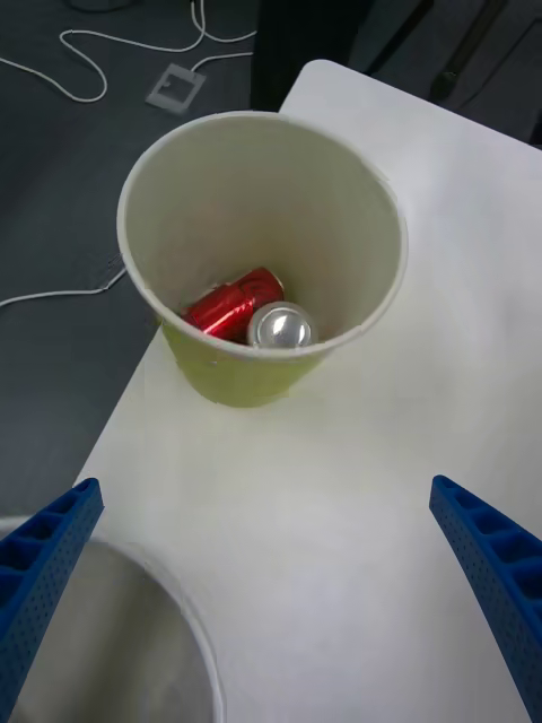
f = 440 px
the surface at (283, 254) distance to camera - 48.4cm
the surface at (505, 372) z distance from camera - 57.6cm
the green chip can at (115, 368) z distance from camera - can't see any green chip can
